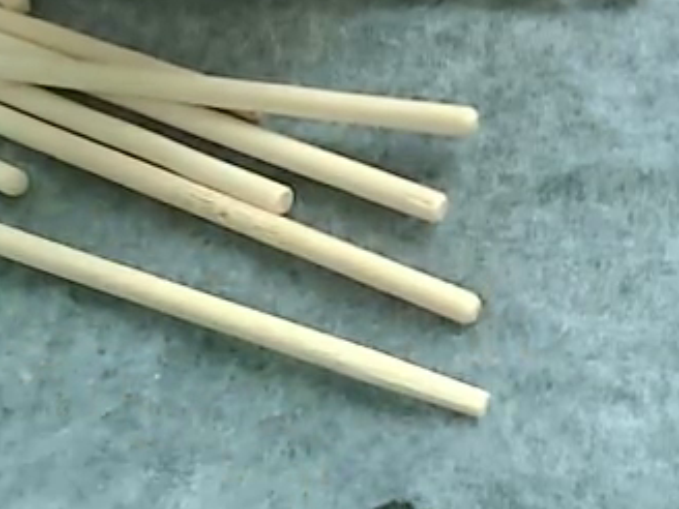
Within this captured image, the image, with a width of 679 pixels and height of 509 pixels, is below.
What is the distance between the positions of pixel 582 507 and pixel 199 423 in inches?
2.66

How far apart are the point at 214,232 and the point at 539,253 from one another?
0.201ft

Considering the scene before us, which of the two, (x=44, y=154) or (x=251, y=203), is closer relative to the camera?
(x=251, y=203)

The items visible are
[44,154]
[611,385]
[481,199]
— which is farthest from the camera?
[44,154]

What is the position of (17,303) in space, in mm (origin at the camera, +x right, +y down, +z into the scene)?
(-59, 10, 186)

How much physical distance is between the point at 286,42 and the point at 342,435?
82 millimetres

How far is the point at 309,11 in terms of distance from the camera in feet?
0.646

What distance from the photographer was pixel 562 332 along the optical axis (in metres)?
0.155

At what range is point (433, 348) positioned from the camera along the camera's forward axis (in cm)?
16.0

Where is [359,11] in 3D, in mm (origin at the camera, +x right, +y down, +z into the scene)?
(4, -48, 194)

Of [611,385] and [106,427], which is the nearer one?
[611,385]

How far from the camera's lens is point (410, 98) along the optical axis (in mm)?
183

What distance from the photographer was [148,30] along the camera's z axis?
0.205m

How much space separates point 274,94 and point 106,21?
49mm

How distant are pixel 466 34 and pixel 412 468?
8.6cm

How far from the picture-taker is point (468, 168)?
173 mm

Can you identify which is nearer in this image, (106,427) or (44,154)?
(106,427)

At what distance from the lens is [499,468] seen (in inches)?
5.84

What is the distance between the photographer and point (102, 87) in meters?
0.193

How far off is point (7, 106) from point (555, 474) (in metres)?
0.131

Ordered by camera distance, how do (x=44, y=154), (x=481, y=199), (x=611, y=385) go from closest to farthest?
(x=611, y=385), (x=481, y=199), (x=44, y=154)

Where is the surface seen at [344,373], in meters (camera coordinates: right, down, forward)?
(0.001, 0.020, 0.161)

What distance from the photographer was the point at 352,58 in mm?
190
